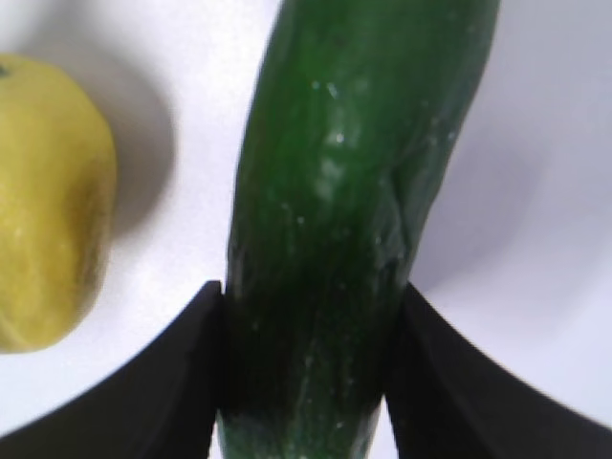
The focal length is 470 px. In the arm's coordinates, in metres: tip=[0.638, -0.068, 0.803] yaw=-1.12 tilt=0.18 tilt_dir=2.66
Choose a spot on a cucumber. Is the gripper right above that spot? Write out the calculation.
Cucumber: at (368, 83)
Where the gripper would land: (303, 310)
Error right in the image ≈ 0.012 m
Error up in the image ≈ 0.065 m
Image right, in the arm's axes = (cos(yaw), sin(yaw)) = (cos(-1.12), sin(-1.12)) = (0.436, -0.900)
Image up, in the arm's axes = (-sin(yaw), cos(yaw)) = (0.900, 0.436)
Move = error right · image right + error up · image up = 0.012 · (0.436, -0.900) + 0.065 · (0.900, 0.436) = (0.064, 0.018) m
New position = tip + move = (0.638, -0.068) + (0.064, 0.018) = (0.702, -0.050) m
Length of the move = √(0.064² + 0.018²) = 0.066 m
Lined up (within 0.02 m)? 0.066 ≥ 0.02, so no
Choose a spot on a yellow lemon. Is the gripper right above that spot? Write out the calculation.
Yellow lemon: at (58, 160)
Where the gripper would land: (303, 310)
Error right in the image ≈ -0.045 m
Error up in the image ≈ 0.046 m
Image right, in the arm's axes = (cos(yaw), sin(yaw)) = (cos(-1.12), sin(-1.12)) = (0.436, -0.900)
Image up, in the arm's axes = (-sin(yaw), cos(yaw)) = (0.900, 0.436)
Move = error right · image right + error up · image up = -0.045 · (0.436, -0.900) + 0.046 · (0.900, 0.436) = (0.022, 0.061) m
New position = tip + move = (0.638, -0.068) + (0.022, 0.061) = (0.660, -0.007) m
Length of the move = √(0.022² + 0.061²) = 0.065 m
Lined up (within 0.02 m)? 0.065 ≥ 0.02, so no
